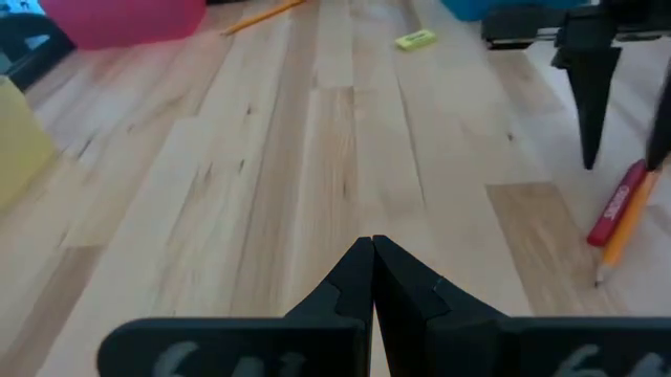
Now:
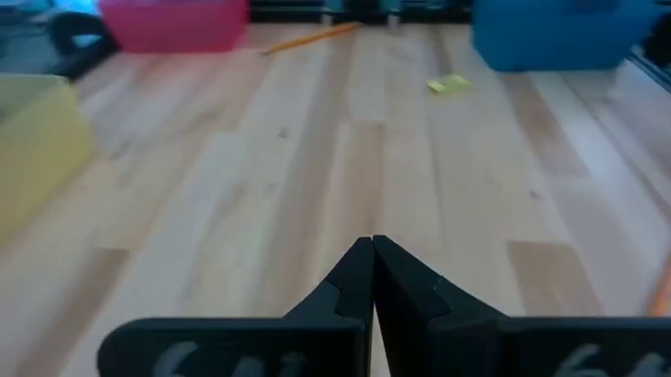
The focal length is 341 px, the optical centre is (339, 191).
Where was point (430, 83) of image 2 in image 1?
[397, 41]
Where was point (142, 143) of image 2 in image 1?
[105, 139]
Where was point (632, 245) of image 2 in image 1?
[613, 174]
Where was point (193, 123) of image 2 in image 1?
[156, 112]
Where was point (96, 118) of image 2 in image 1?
[56, 120]
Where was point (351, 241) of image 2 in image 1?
[327, 207]
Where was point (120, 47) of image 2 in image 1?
[74, 45]
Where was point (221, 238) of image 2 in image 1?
[193, 221]
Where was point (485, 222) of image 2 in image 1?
[463, 170]
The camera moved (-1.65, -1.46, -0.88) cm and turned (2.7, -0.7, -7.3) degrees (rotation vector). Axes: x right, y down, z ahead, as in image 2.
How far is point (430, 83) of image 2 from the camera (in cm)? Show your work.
Same point in image 1: (397, 41)
Lens distortion: small
Without the rotation = (397, 41) rotated by (-2.7, 0.7, 7.3) degrees = (417, 68)
Shift in y = 68 - 83 = -15 px
Pixels from centre = 68 - 191 = -123 px
Depth = (focal length * move down - pixels from centre * move ahead) / shift = (341 * (-1.46) - (-123) * (-0.88)) / (-15) = (-497.86 - 108.24) / (-15) = -606.1 / (-15) = 40.4 cm
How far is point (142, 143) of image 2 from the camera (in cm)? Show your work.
Same point in image 1: (105, 139)
Lens distortion: small
Without the rotation = (105, 139) rotated by (-2.7, 0.7, 7.3) degrees = (120, 127)
Shift in x = 120 - 142 = -22 px
Pixels from centre = 120 - 339 = -219 px
Depth = (focal length * move right - pixels from centre * move ahead) / shift = (341 * (-1.65) - (-219) * (-0.88)) / (-22) = (-562.65 - 192.72) / (-22) = -755.37 / (-22) = 34.3 cm
